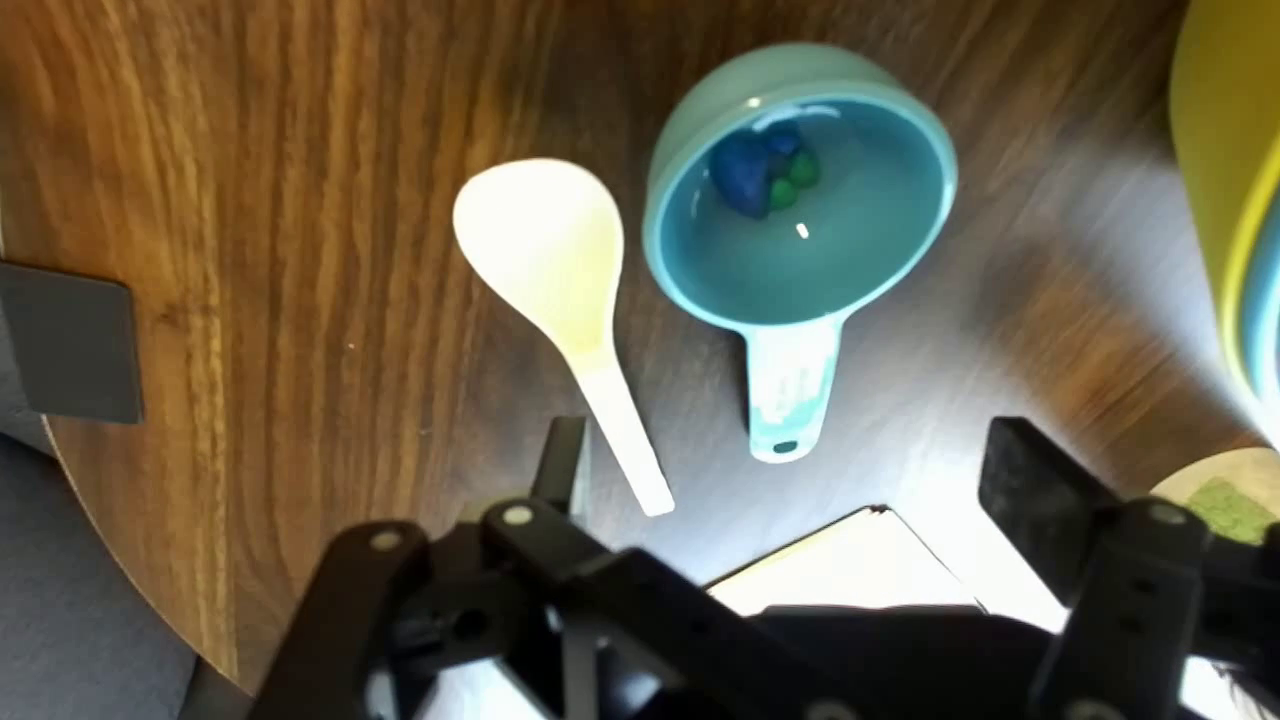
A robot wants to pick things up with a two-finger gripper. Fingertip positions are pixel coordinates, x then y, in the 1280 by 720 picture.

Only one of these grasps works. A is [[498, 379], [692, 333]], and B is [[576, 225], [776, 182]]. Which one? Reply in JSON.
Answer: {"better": "A", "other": "finger_hits_object"}

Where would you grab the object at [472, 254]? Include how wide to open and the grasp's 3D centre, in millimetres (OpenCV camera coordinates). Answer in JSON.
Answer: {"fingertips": [[539, 378], [664, 357]], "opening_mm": 36, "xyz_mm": [-12, 1, 209]}

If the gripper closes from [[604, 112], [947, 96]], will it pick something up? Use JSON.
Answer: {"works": true}

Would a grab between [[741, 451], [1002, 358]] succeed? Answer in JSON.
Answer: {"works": false, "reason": "slips"}

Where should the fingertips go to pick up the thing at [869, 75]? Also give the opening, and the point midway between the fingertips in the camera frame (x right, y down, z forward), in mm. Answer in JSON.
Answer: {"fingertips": [[641, 300], [967, 150]], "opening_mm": 84, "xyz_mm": [37, -32, 178]}

